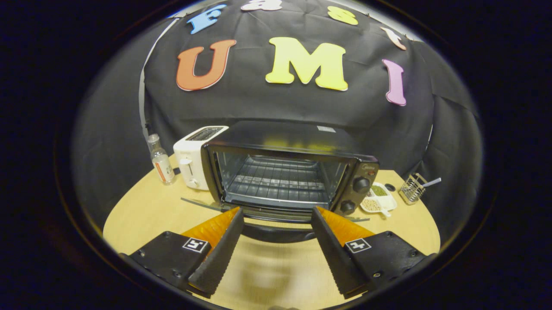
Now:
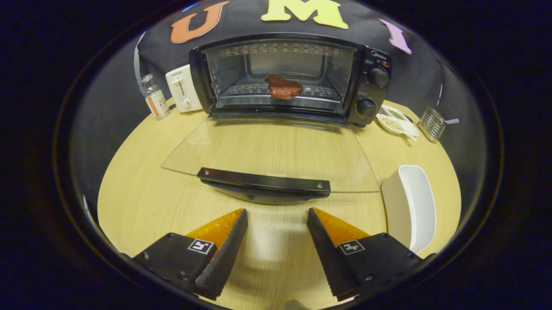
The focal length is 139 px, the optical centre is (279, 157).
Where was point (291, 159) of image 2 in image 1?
[286, 251]
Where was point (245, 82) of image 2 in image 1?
[248, 172]
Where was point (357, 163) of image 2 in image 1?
hidden
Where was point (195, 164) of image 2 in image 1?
hidden
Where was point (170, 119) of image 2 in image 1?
[177, 189]
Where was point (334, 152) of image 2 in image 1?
[317, 243]
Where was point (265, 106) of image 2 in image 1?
[267, 207]
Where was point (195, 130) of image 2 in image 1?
[207, 214]
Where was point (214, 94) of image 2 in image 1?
[223, 189]
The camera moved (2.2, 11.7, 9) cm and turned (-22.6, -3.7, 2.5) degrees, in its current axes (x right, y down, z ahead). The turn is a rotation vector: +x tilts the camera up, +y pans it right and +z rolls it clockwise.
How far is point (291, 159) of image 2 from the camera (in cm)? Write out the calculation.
Match in image 1: (286, 251)
Lens distortion: too large to triangulate
Depth by eye ≈ 19.6 cm
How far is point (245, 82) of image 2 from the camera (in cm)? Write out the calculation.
Match in image 1: (248, 172)
Lens distortion: too large to triangulate
Depth by eye ≈ 31.1 cm
